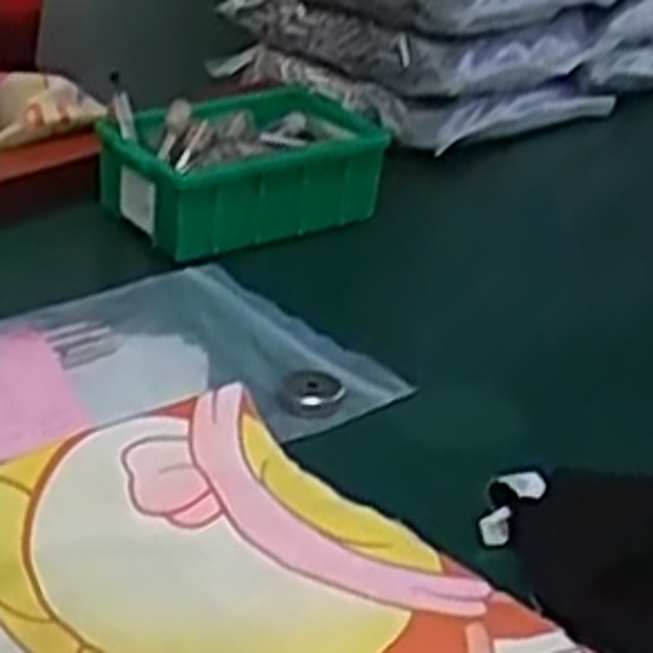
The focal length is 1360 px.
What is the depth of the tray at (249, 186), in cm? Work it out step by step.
Endpoints: (98, 194), (389, 144)
Actual span ≈ 16.9 cm
Apparent span = sqrt((389 - 98)^2 + (194 - 144)^2) = 295 px
Distance = focal length * actual span / apparent span = 1360 * 16.9 / 295 = 77.9 cm
